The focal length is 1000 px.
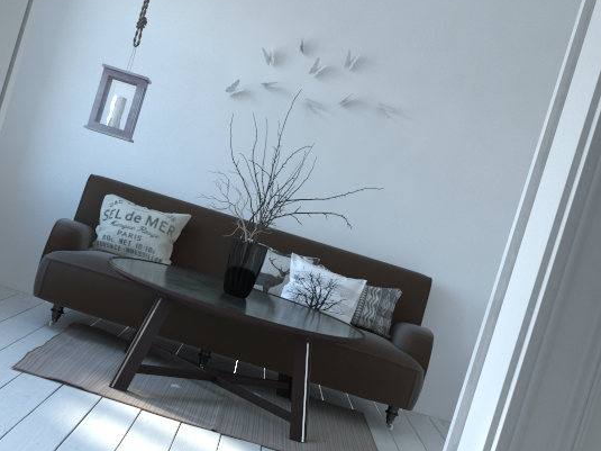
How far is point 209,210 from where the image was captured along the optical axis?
5.92 m

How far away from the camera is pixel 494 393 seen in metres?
2.22

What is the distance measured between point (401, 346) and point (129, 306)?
148 cm

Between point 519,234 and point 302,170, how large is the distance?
12.3 ft

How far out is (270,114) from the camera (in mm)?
6123

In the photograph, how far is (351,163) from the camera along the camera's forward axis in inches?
242

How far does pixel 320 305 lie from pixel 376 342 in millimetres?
429

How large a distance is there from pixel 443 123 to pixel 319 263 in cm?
118

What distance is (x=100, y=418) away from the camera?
151 inches

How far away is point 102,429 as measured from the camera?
12.1 feet

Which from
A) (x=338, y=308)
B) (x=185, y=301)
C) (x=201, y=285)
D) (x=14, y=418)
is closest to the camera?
(x=14, y=418)

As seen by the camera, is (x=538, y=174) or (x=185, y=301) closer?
(x=538, y=174)

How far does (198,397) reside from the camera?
15.4 ft

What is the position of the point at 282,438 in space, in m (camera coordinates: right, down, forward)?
(-0.08, 0.94, 4.42)

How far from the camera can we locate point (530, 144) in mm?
6172

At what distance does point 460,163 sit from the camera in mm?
6161

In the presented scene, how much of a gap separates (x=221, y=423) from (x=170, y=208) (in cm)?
186

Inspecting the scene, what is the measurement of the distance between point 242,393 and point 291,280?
1053 mm

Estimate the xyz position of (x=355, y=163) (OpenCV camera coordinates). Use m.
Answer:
(0.34, -0.38, 6.14)

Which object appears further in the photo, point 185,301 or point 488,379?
point 185,301

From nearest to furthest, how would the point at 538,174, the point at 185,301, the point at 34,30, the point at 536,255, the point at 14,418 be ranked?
the point at 536,255 → the point at 538,174 → the point at 14,418 → the point at 185,301 → the point at 34,30

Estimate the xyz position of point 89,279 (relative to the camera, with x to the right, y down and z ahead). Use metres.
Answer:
(-1.10, 0.28, 5.15)
